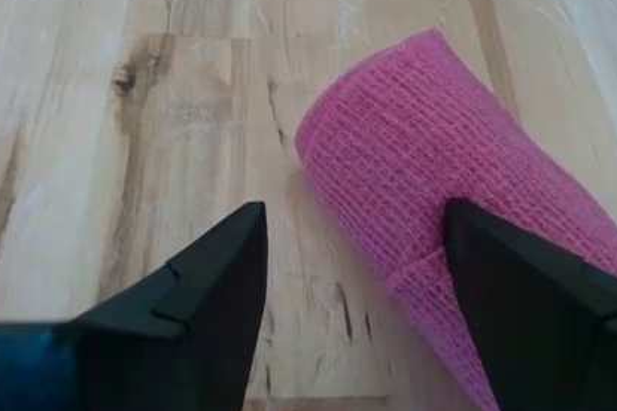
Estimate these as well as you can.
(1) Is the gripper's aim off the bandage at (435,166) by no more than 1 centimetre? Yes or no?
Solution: No
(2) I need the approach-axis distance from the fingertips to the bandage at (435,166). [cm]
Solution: About 0.6 centimetres, forward only.
